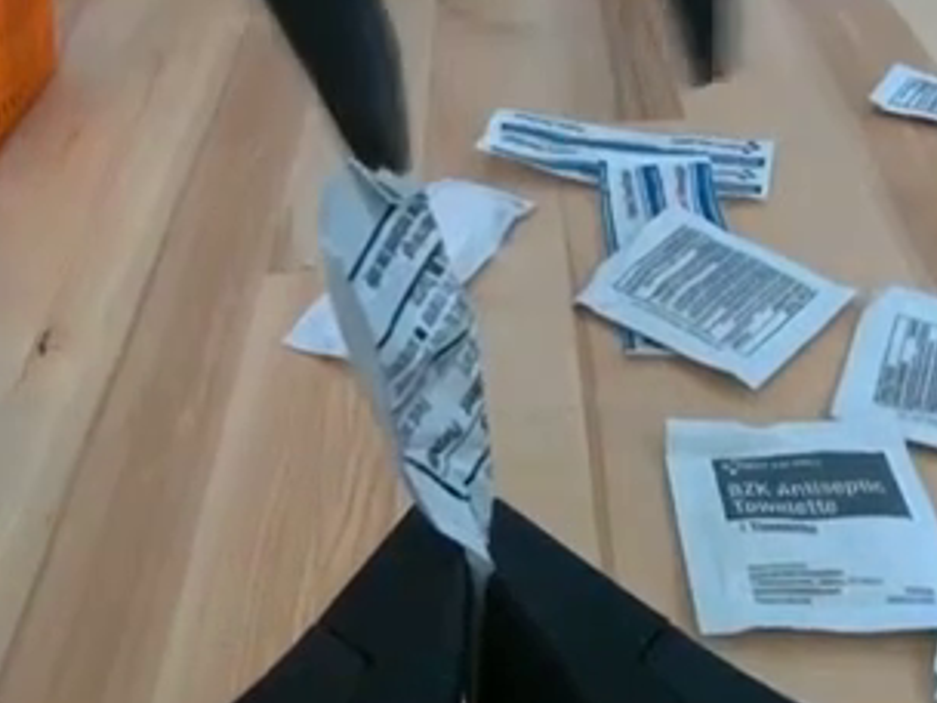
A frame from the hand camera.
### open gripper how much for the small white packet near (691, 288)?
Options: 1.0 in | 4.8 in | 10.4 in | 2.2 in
2.2 in

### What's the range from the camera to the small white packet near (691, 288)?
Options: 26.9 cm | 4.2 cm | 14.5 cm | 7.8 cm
26.9 cm

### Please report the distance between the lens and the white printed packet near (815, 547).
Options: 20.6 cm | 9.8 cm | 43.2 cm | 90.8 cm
20.6 cm

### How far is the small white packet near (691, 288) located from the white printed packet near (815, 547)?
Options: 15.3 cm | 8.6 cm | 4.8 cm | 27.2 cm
8.6 cm

